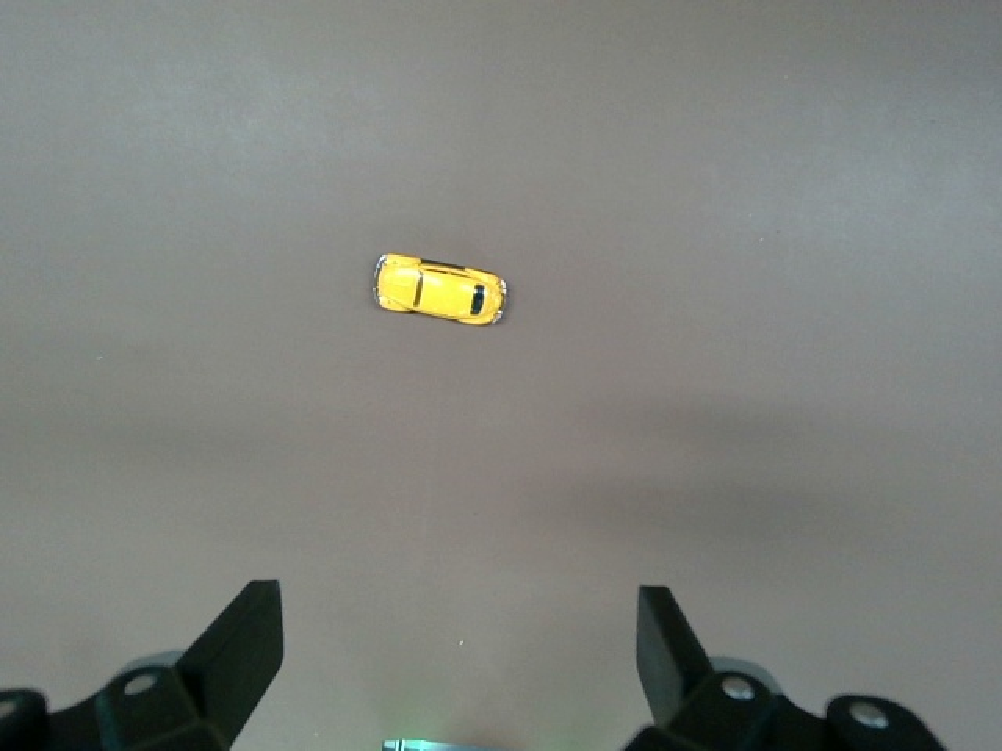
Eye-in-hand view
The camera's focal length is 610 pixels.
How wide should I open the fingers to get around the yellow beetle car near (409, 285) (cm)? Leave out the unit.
4.5
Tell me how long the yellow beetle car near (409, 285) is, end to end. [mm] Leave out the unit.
109
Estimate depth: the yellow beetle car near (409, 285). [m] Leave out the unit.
0.495
